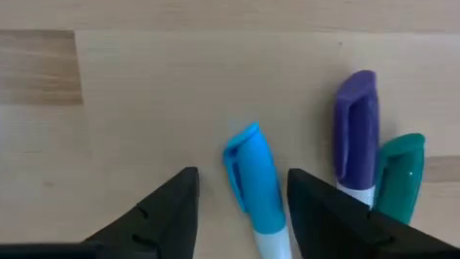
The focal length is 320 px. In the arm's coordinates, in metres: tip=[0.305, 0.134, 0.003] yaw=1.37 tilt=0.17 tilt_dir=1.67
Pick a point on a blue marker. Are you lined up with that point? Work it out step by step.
Blue marker: at (252, 181)
Going straight down, the gripper lands at: (244, 180)
Gap right in the picture ≈ 0.000 m
Gap up in the picture ≈ 0.004 m
Picture right, in the arm's axes = (cos(yaw), sin(yaw)) = (cos(1.37), sin(1.37)) = (0.199, 0.980)
Picture up, in the arm's axes = (-sin(yaw), cos(yaw)) = (-0.980, 0.199)
Move = gap right * picture right + gap up * picture up = 0.000 * (0.199, 0.980) + 0.004 * (-0.980, 0.199) = (-0.004, 0.001) m
Goal = tip + move = (0.305, 0.134) + (-0.004, 0.001) = (0.301, 0.135) m
Distance to move = sqrt((-0.004)^2 + 0.001^2) = 0.004 m
Lined up (within 0.02 m)? 0.004 < 0.02, so yes
